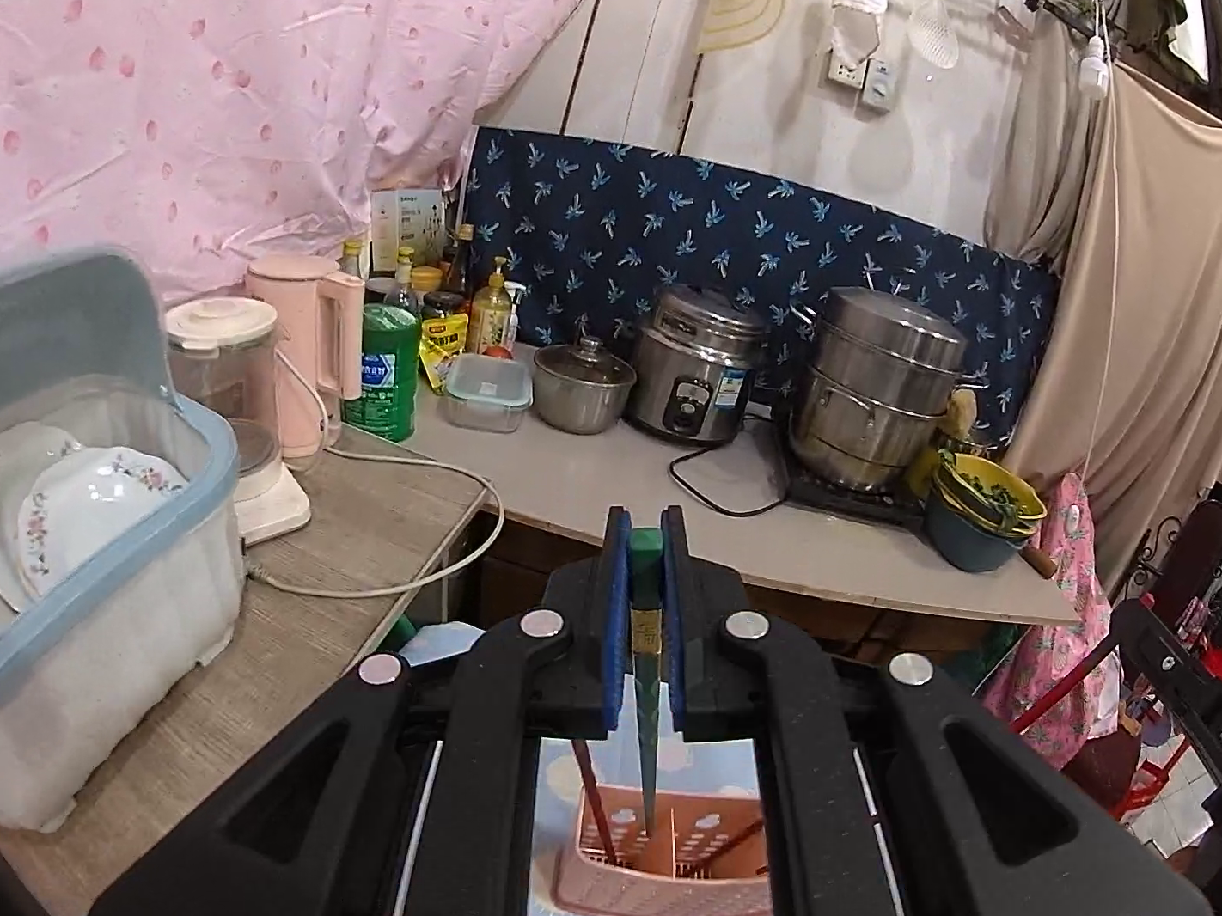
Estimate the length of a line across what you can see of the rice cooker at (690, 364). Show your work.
Physical span ≈ 22.5 cm
Endpoints: (635, 348), (753, 382)
Span in the image = √((753 - 635)² + (382 - 348)²) = 123 px
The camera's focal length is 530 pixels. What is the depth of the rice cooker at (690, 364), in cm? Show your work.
Depth = focal length · physical span / span in the image = 530 · 22.5 / 123 = 97.0 cm
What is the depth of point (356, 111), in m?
0.683
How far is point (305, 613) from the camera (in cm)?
38.2
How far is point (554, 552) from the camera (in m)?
0.823
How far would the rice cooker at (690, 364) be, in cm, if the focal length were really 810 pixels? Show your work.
Depth = focal length · physical span / span in the image = 810 · 22.5 / 123 = 148.2 cm
